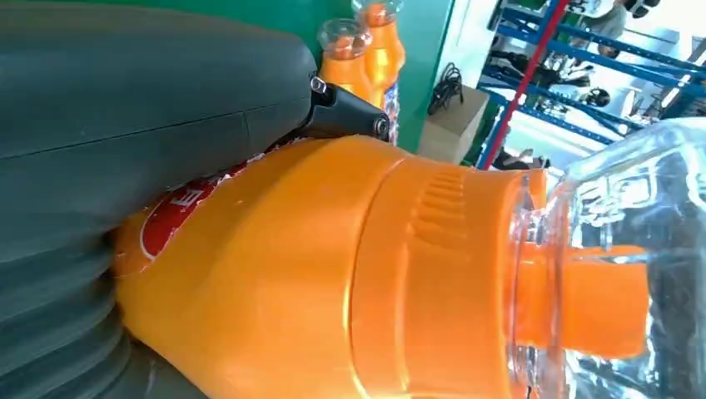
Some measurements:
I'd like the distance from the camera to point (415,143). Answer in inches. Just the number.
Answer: 37.6
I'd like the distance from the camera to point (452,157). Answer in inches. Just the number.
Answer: 37.1
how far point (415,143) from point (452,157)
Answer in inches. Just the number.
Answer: 4.1
